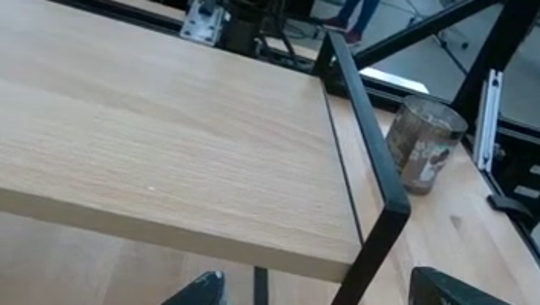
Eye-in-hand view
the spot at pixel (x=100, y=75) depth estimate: 26 centimetres
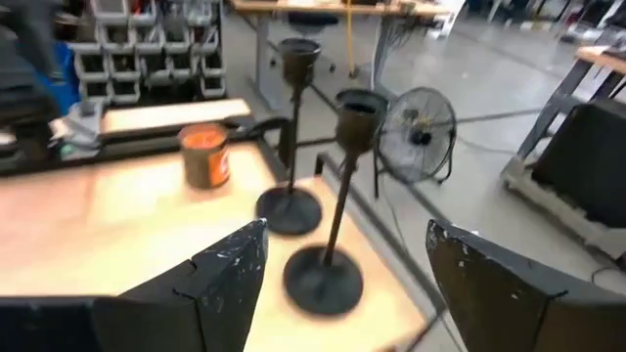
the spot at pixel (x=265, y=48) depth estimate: 255 centimetres
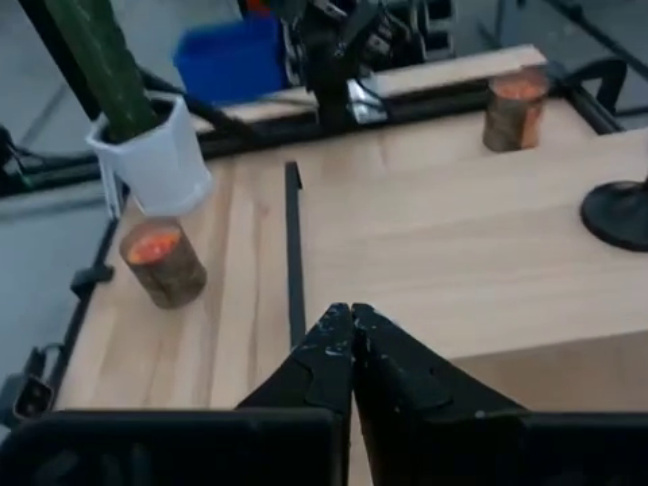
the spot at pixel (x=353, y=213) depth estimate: 40 centimetres
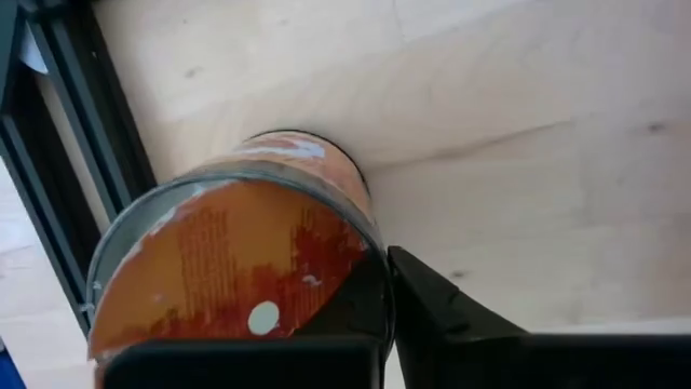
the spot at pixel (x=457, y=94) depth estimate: 13 centimetres
